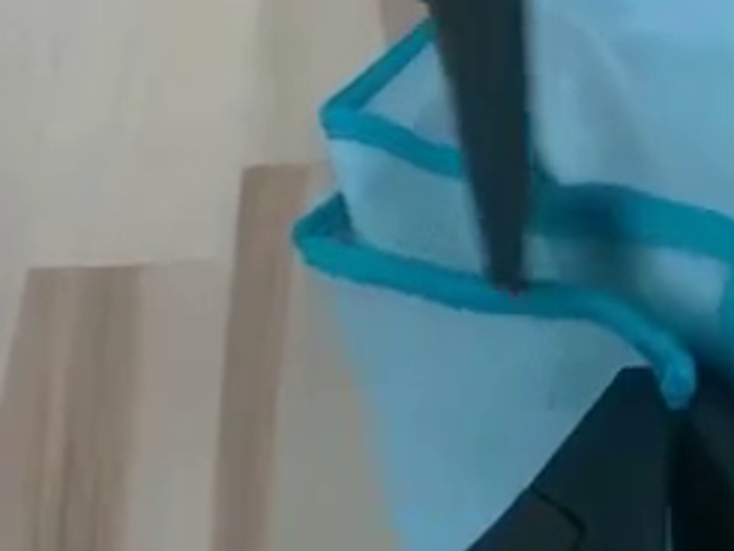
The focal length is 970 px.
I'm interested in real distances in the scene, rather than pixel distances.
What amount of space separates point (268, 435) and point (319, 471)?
0.01 m

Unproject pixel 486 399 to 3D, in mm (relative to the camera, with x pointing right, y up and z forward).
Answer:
(24, -24, 190)

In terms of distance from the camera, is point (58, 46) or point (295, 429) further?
point (58, 46)

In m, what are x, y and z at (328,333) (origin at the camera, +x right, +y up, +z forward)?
(-0.007, -0.012, 0.212)

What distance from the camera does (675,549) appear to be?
0.09 metres

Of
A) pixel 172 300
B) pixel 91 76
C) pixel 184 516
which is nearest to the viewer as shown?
pixel 184 516

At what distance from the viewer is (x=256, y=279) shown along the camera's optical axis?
0.22 metres

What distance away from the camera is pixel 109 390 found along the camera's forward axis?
21.0 cm

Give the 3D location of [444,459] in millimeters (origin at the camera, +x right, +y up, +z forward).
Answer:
(16, -35, 190)

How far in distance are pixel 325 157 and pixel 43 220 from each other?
6.3 centimetres

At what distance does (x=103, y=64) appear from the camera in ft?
0.84

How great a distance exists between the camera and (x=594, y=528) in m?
0.07

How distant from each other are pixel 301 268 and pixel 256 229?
1.5 centimetres

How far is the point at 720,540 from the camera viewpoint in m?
0.07

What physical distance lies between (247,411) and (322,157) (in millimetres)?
65

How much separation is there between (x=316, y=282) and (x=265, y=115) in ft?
0.17

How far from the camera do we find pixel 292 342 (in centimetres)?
21.2

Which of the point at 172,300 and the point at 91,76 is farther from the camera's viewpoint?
the point at 91,76

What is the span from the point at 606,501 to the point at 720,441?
0.62 inches

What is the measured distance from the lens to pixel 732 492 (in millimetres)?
72

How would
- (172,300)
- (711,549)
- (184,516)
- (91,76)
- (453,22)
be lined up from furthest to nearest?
(91,76) > (172,300) > (184,516) > (453,22) > (711,549)

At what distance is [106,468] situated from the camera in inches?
7.91
